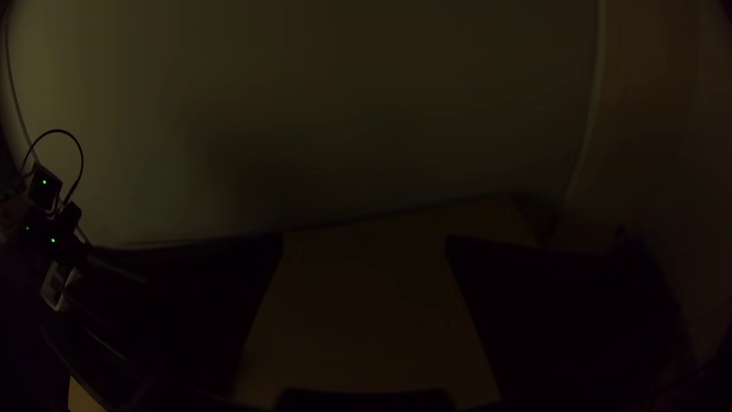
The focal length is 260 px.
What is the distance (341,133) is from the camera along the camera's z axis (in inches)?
17.57

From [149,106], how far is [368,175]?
1.530ft

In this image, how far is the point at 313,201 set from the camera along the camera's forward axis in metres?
0.526

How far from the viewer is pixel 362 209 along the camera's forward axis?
546 millimetres

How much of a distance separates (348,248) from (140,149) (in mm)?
507

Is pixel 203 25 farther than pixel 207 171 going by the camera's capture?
No

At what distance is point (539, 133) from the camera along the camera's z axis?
47.2 cm

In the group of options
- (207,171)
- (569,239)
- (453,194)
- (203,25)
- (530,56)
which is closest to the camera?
(203,25)

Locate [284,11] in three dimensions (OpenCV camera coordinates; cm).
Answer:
(-11.9, -24.1, 31.9)

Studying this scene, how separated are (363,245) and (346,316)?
0.476 ft

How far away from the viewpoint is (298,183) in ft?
1.638

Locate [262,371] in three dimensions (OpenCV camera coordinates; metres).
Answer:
(-0.156, 0.302, 0.294)

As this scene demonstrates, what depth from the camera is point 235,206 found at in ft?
1.719

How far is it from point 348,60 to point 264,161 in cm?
23.9

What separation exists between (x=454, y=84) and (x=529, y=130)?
8.36 inches

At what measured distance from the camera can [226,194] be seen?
1.658 feet

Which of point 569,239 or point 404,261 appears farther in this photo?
point 569,239

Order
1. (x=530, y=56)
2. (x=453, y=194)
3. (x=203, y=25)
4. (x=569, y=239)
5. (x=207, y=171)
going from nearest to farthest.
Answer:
1. (x=203, y=25)
2. (x=530, y=56)
3. (x=207, y=171)
4. (x=453, y=194)
5. (x=569, y=239)

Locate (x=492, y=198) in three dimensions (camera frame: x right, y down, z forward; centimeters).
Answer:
(26.8, 5.1, 50.1)

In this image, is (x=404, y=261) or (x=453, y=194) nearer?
(x=404, y=261)

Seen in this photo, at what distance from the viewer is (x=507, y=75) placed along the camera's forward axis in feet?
1.310

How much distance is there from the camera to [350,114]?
0.427 meters

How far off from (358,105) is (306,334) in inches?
14.89
